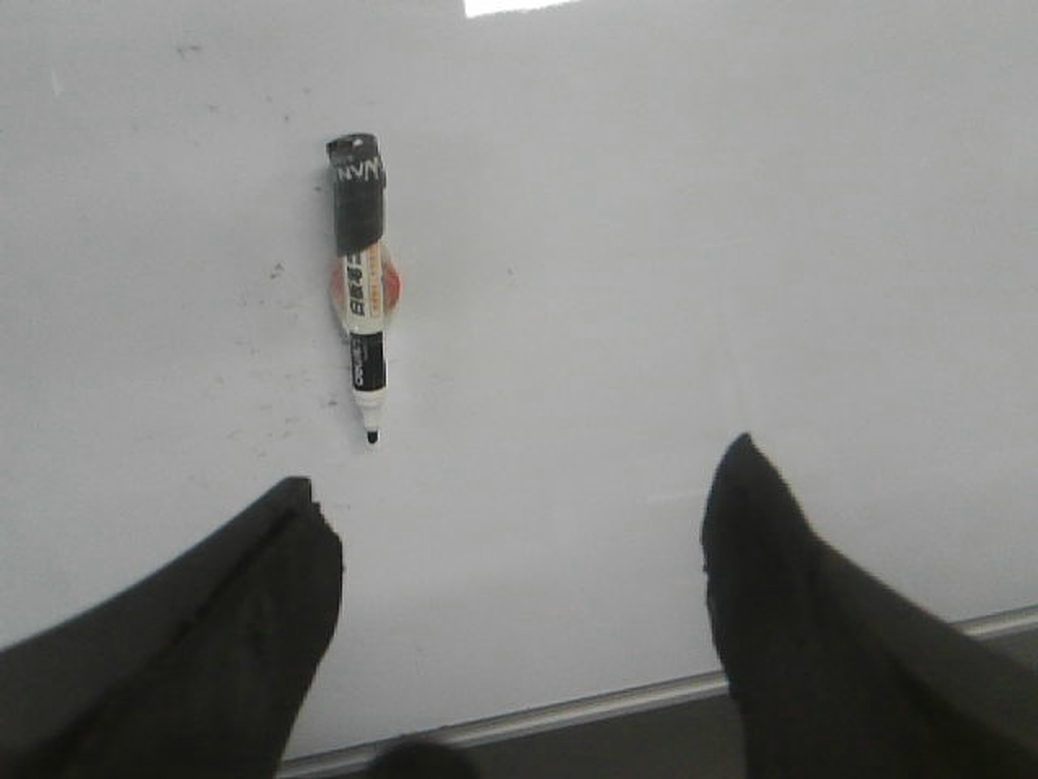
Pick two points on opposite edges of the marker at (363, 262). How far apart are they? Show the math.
Physical size ≈ 13.3 cm
Edges: (354, 133), (377, 433)
Size in the image = √((377 - 354)² + (433 - 133)²) = 301 px
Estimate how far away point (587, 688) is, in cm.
45.8
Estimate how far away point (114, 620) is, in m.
0.077
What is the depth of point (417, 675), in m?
0.441
